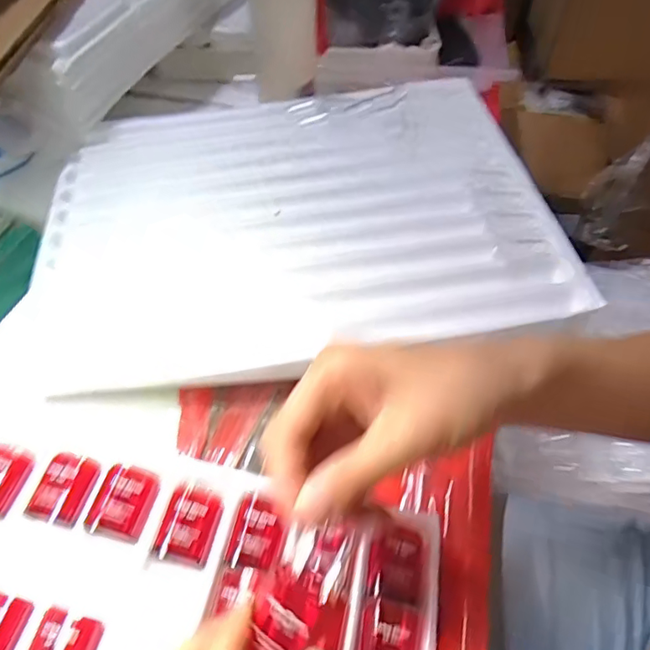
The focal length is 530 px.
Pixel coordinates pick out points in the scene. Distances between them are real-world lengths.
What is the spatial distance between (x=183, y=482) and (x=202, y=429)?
0.05 metres

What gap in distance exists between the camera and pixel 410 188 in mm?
431

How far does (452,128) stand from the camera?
18.71 inches

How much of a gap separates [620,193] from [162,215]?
920 mm

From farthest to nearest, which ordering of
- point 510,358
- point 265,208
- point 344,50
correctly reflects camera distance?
point 344,50 → point 265,208 → point 510,358

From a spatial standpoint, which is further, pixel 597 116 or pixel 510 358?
pixel 597 116

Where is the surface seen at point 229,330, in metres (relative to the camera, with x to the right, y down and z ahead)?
(-0.071, 0.004, 0.393)

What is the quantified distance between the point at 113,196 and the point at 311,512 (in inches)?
13.71

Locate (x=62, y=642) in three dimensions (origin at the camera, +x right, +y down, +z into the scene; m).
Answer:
(-0.133, 0.161, 0.269)

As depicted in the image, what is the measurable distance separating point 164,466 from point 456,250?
0.25 m

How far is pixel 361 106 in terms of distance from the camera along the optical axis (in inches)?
19.48

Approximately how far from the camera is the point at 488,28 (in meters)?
0.70

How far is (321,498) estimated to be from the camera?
21.7 centimetres

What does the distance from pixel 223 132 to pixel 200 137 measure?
0.02m

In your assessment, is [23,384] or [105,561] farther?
[23,384]

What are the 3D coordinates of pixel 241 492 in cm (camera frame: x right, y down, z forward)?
(-5.1, 10.3, 32.7)

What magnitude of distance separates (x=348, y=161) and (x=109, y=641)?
1.242 feet

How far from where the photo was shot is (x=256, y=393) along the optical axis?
1.260ft

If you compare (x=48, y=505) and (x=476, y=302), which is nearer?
(x=48, y=505)

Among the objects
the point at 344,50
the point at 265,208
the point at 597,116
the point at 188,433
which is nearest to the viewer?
the point at 188,433

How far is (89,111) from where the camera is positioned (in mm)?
652

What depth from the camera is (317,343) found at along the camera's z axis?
379 mm

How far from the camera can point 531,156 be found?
1.24 m
